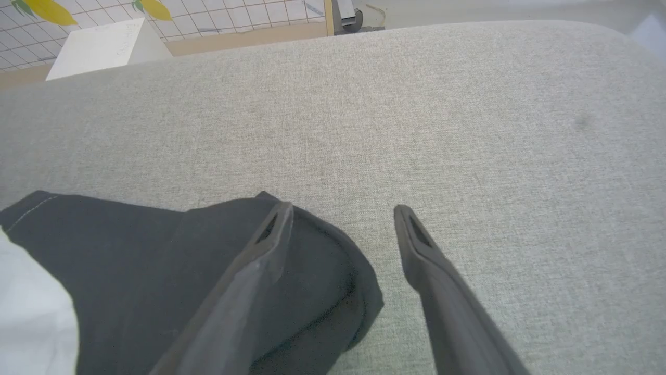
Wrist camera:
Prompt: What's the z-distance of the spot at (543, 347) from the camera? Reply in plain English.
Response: Estimated at 12.3 centimetres.

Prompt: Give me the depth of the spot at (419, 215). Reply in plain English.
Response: Around 15.2 centimetres.

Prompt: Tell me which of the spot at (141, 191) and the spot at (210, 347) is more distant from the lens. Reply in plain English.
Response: It's the spot at (141, 191).

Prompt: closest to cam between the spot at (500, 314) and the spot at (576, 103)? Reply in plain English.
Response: The spot at (500, 314) is closer.

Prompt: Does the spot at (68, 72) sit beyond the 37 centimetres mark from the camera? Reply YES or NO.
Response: YES

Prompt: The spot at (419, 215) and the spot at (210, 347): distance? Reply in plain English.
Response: Somewhere around 12.6 centimetres.

